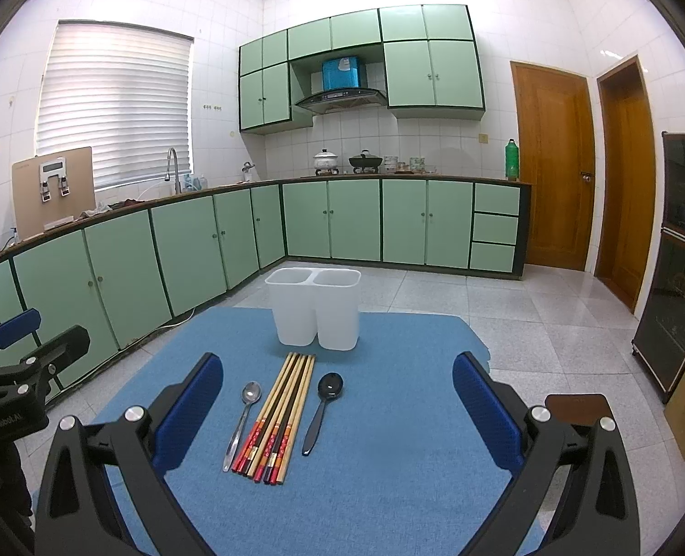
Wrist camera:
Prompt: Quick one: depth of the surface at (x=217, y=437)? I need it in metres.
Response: About 0.28m.

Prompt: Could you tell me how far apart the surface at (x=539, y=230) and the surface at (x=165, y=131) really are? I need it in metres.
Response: roughly 3.44m

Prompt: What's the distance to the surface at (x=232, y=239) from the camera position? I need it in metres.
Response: Close to 1.92m.

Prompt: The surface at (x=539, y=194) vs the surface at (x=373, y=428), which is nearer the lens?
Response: The surface at (x=373, y=428) is in front.

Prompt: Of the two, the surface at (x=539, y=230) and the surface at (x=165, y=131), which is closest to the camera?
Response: I'd say the surface at (x=165, y=131).

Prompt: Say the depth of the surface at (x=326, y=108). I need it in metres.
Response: About 2.36m from the camera.

